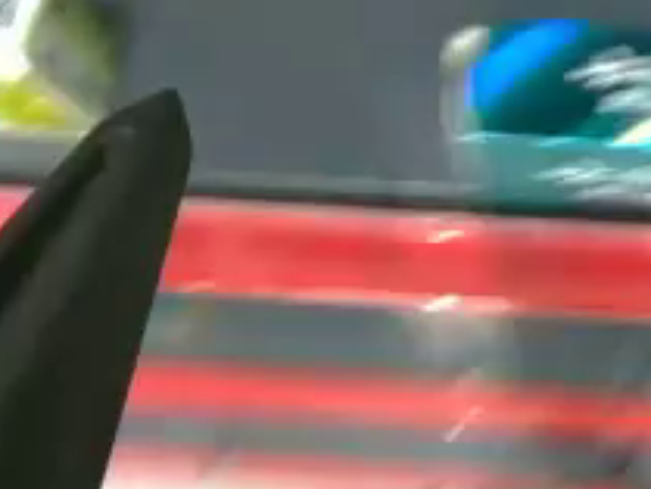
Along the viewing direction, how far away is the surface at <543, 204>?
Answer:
From the viewpoint of this photo, the surface at <543, 204> is 309 millimetres away.
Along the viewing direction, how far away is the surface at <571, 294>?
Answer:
From the viewpoint of this photo, the surface at <571, 294> is 329 millimetres away.
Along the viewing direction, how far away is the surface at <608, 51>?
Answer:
From the viewpoint of this photo, the surface at <608, 51> is 275 millimetres away.
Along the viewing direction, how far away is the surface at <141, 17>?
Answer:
From the viewpoint of this photo, the surface at <141, 17> is 362 millimetres away.
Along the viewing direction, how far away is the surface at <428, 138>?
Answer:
From the viewpoint of this photo, the surface at <428, 138> is 327 millimetres away.
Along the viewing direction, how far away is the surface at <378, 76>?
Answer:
From the viewpoint of this photo, the surface at <378, 76> is 337 millimetres away.
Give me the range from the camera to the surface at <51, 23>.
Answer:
Judging by eye, the surface at <51, 23> is 319 millimetres from the camera.
